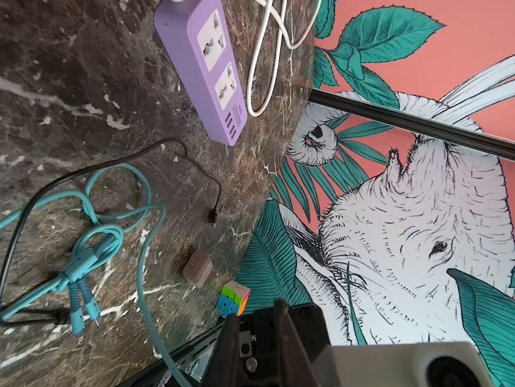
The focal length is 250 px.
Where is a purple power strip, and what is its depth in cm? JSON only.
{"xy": [190, 23], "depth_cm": 18.4}
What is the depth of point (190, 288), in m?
0.421
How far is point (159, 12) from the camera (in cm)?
18.8
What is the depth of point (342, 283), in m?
0.703
